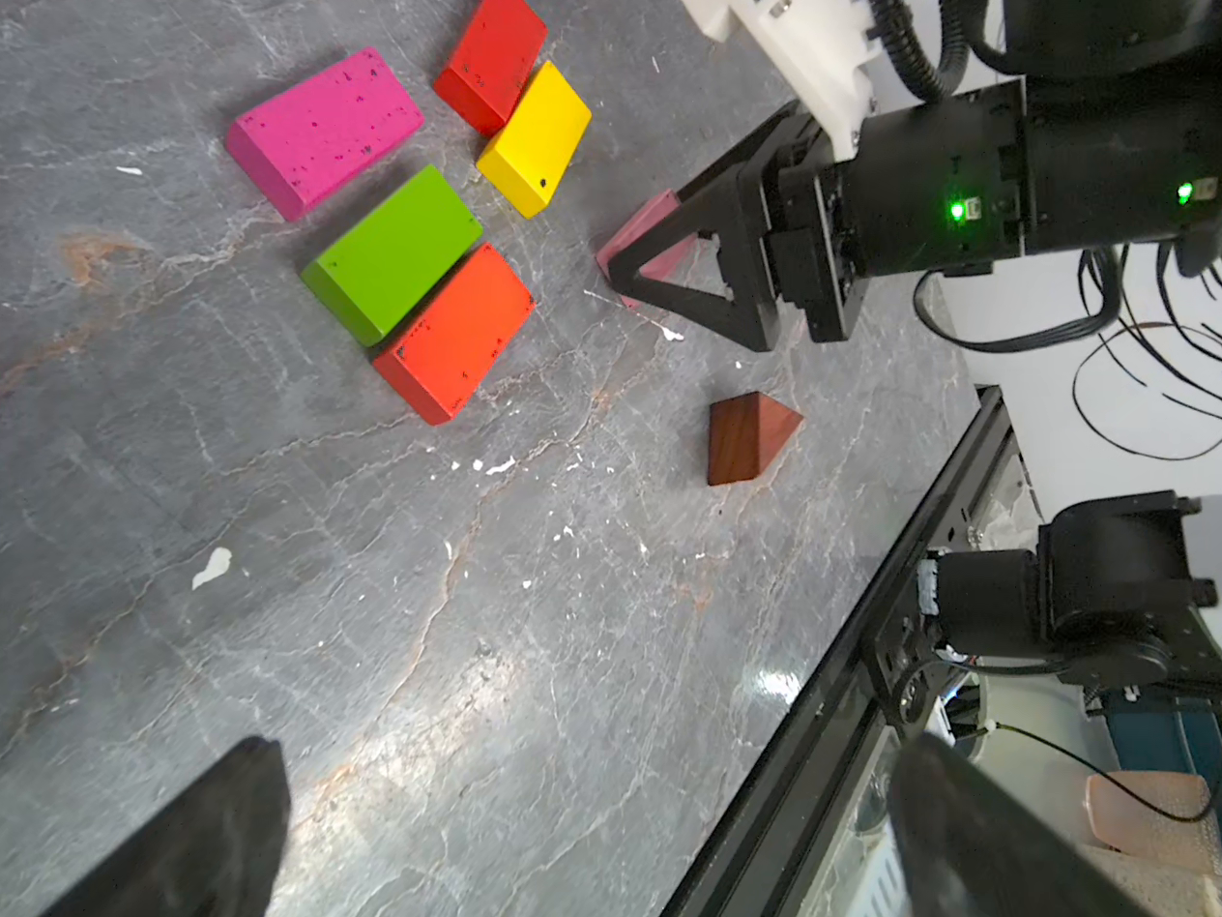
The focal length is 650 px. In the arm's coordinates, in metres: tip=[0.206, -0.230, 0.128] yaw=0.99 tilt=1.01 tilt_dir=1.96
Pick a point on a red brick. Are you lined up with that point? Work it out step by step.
Red brick: pixel (484, 76)
Where the gripper would land if lowered straight down: (292, 693)
Gap right in the image ≈ 0.041 m
Gap up in the image ≈ 0.209 m
Image right, in the arm's axes = (cos(yaw), sin(yaw)) = (cos(0.99), sin(0.99)) = (0.549, 0.836)
Image up, in the arm's axes = (-sin(yaw), cos(yaw)) = (-0.836, 0.549)
Move = gap right * image right + gap up * image up = 0.041 * (0.549, 0.836) + 0.209 * (-0.836, 0.549) = (-0.152, 0.149) m
Target = tip + move = (0.206, -0.230) + (-0.152, 0.149) = (0.054, -0.081) m
Length of the move = sqrt((-0.152)^2 + 0.149^2) = 0.213 m
Lined up (within 0.02 m)? 0.213 >= 0.02, so no
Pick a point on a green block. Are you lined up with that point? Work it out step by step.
Green block: pixel (388, 261)
Where the gripper would land if lowered straight down: (292, 693)
Gap right in the image ≈ 0.010 m
Gap up in the image ≈ 0.121 m
Image right, in the arm's axes = (cos(yaw), sin(yaw)) = (cos(0.99), sin(0.99)) = (0.549, 0.836)
Image up, in the arm's axes = (-sin(yaw), cos(yaw)) = (-0.836, 0.549)
Move = gap right * image right + gap up * image up = 0.010 * (0.549, 0.836) + 0.121 * (-0.836, 0.549) = (-0.096, 0.075) m
Target = tip + move = (0.206, -0.230) + (-0.096, 0.075) = (0.110, -0.155) m
Length of the move = sqrt((-0.096)^2 + 0.075^2) = 0.122 m
Lined up (within 0.02 m)? 0.122 >= 0.02, so no
